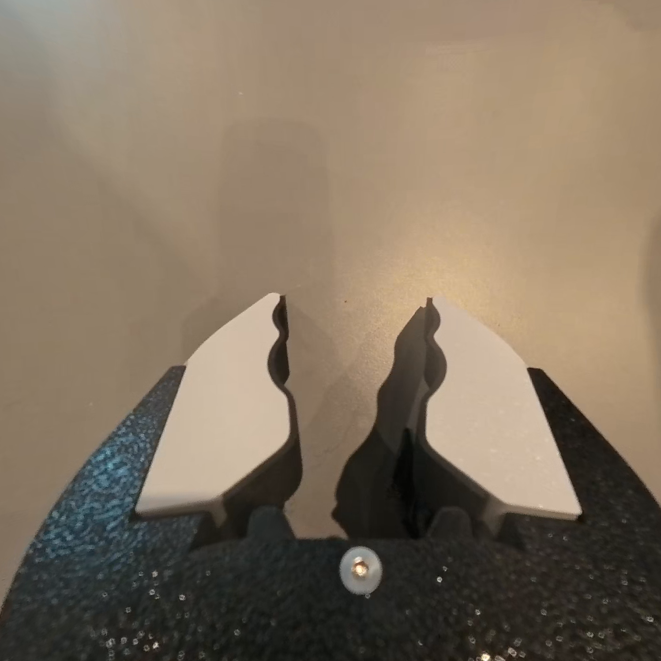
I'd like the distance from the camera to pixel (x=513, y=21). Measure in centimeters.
Maybe 18.8 cm.

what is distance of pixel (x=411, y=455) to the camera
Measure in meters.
Somewhere near 0.132 m.

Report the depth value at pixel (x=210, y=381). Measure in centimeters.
I'd estimate 9.0 cm.

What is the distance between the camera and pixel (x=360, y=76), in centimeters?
Maybe 17.9 cm.

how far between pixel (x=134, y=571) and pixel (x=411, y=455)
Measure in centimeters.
About 9.8 cm.

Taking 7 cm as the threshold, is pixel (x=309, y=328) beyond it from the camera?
Yes.

